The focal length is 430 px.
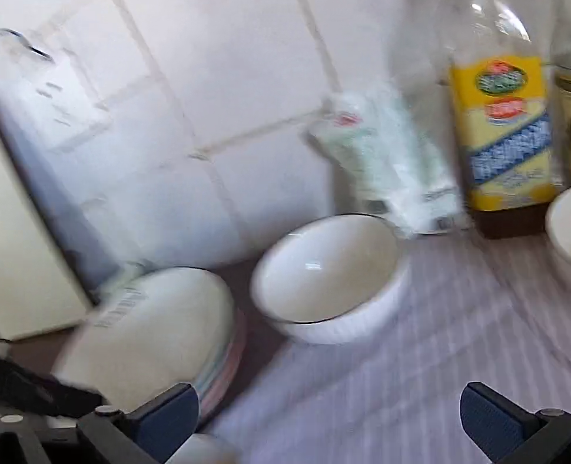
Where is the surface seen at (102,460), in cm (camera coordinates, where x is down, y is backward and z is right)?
(4.0, -6.8, -3.5)

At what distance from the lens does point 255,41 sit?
34.3 cm

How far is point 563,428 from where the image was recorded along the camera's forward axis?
70 mm

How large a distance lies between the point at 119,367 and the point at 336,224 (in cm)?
24.7

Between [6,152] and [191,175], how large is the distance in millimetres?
222

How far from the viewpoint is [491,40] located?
255mm

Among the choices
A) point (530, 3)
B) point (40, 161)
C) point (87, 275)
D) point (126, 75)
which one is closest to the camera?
point (530, 3)

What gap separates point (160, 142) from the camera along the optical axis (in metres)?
0.414

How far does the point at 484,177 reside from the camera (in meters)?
0.311

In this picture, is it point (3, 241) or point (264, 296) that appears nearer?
point (264, 296)

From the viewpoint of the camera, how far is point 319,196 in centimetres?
42.6

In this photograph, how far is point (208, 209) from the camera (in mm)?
455

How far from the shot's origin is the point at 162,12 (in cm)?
33.4

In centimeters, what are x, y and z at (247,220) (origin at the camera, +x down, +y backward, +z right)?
(-1.2, -45.7, -3.9)

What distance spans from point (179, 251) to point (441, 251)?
28.9 centimetres

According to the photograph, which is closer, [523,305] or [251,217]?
[523,305]

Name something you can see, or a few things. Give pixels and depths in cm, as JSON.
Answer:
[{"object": "plate", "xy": [158, 328], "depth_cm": 39.8}, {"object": "cloth", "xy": [393, 381], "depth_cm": 27.8}]

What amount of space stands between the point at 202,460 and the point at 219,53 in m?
0.325
